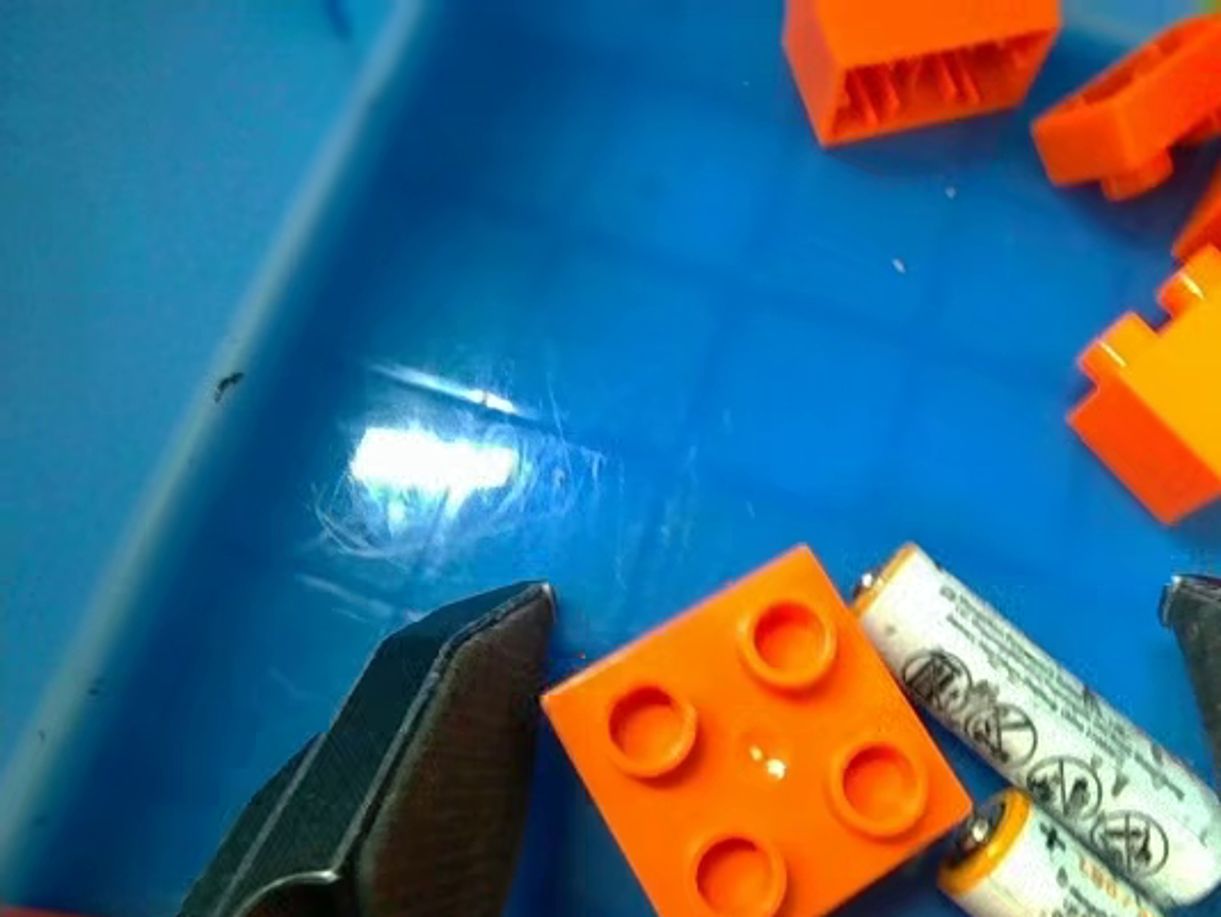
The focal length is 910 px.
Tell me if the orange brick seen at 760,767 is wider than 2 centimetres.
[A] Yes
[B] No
A
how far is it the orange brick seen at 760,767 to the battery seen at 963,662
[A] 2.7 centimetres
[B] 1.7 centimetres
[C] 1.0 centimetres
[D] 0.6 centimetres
A
